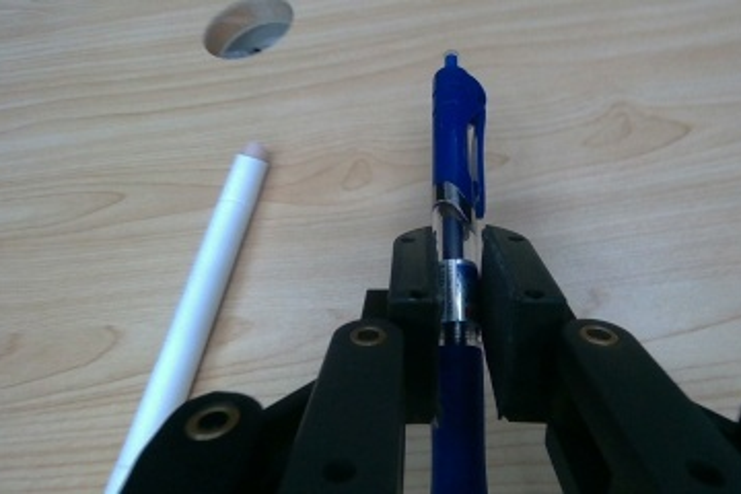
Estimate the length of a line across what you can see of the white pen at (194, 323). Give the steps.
Actual span ≈ 1.2 cm
Edge pixels: (175, 315), (211, 330)
Span in pixels = √((211 − 175)² + (330 − 315)²) = 39 px
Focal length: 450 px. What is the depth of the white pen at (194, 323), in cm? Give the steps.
Depth = focal length × actual span / span in pixels = 450 × 1.2 / 39 = 13.8 cm
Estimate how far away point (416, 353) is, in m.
0.078
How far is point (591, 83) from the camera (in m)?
0.180
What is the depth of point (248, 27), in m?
0.248
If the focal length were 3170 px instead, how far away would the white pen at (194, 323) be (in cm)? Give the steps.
Depth = focal length × actual span / span in pixels = 3170 × 1.2 / 39 = 97.5 cm
